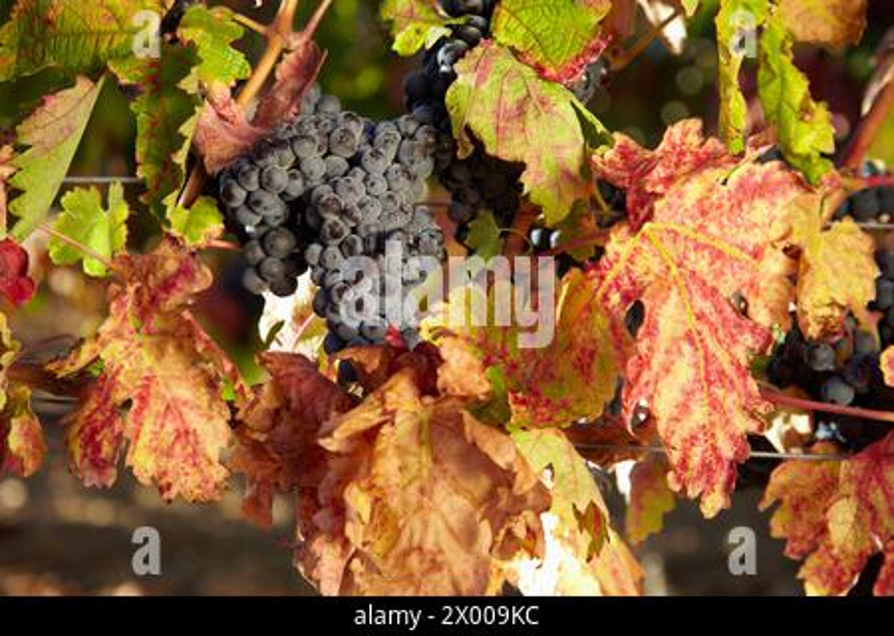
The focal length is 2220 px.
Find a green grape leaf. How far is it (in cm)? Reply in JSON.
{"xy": [521, 126], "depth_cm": 116.9}
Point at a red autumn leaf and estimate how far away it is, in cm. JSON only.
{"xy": [153, 382], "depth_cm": 119.0}
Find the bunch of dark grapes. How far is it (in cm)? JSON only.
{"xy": [336, 213], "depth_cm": 118.0}
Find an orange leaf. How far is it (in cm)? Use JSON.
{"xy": [696, 297], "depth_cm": 116.3}
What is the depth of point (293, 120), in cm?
121.3
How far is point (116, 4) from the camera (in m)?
1.19
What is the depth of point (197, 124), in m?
1.18
